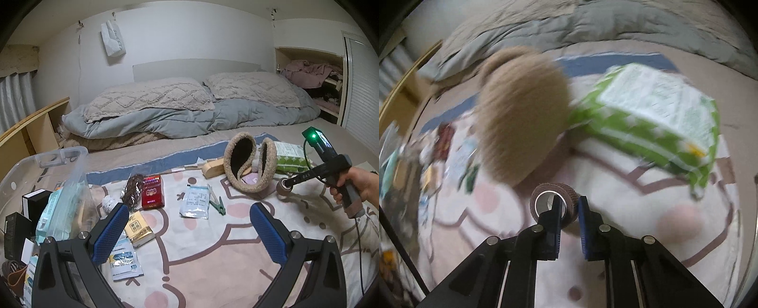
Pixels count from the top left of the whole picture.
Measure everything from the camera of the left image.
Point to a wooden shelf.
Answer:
[35, 123]

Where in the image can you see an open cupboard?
[312,78]

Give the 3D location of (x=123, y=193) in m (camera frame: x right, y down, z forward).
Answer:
(-0.182, 0.086, 0.374)

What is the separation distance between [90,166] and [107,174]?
0.15m

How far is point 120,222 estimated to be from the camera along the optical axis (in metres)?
0.10

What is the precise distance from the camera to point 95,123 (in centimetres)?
58.7

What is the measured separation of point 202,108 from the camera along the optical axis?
692 millimetres

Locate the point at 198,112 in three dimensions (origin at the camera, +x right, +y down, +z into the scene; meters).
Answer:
(0.052, -0.245, 0.686)

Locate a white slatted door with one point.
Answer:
(362, 90)

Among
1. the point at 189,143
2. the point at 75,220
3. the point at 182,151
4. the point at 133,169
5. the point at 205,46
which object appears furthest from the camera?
the point at 205,46

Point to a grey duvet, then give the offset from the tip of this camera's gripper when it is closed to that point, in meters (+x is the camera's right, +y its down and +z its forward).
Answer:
(189, 118), offset (0.009, -0.243, 0.543)

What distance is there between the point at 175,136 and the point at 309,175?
22.49 inches

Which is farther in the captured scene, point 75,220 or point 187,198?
point 187,198

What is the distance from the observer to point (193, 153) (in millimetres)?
527

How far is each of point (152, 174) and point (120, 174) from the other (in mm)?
131

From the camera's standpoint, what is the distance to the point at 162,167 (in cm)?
46.3

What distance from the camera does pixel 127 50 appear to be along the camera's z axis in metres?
0.75

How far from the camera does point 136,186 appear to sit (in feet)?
1.24

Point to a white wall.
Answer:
[180,35]

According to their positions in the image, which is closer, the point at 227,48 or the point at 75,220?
the point at 75,220

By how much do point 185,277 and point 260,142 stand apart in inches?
21.93

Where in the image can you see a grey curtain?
[14,95]

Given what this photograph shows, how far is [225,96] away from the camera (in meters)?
0.73
